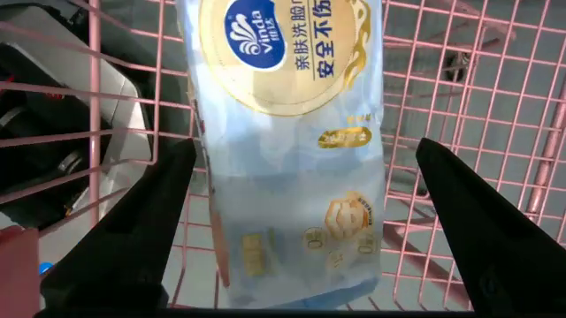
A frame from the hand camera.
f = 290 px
I want the one farther from the camera, the spot at pixel (145, 14) or the spot at pixel (35, 18). The spot at pixel (145, 14) is further.
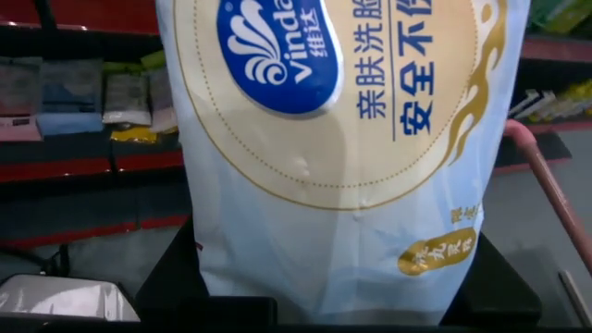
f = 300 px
I want the one farther from the camera, the spot at pixel (552, 257) or the spot at pixel (23, 20). The spot at pixel (552, 257) is further.
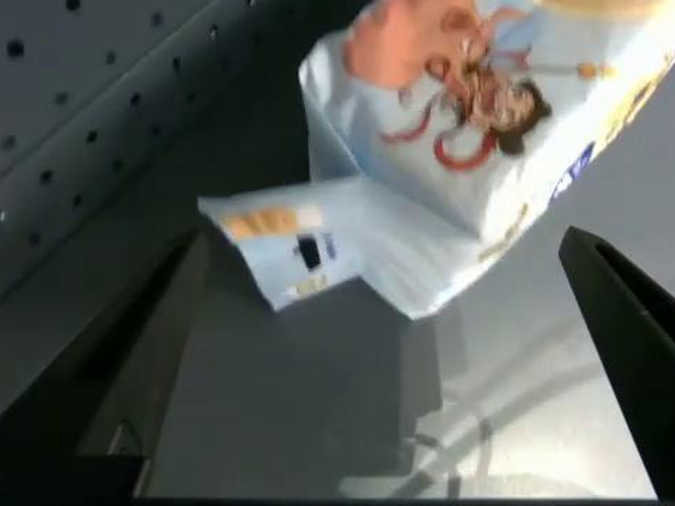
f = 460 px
I want the one farther from the camera, the spot at pixel (93, 200) or the pack located at (494, 127). The spot at pixel (93, 200) is further.
